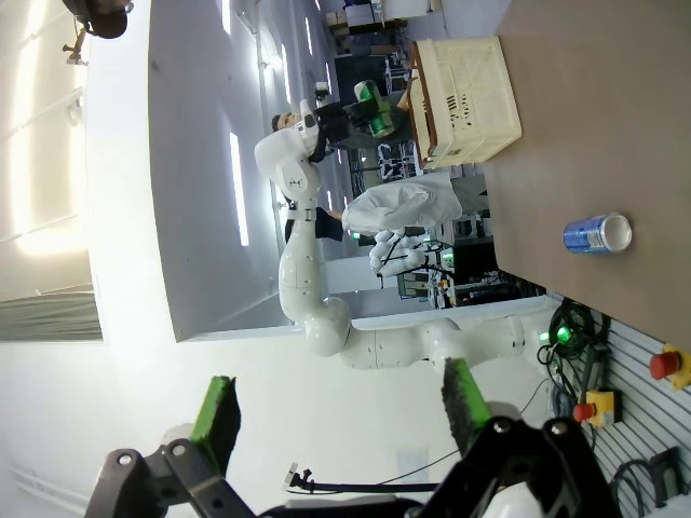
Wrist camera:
pixel (479, 186) observed depth	205.5 centimetres.
the blue can at (596, 231) observed depth	43.0 centimetres.
the basket at (464, 96) observed depth	75.3 centimetres.
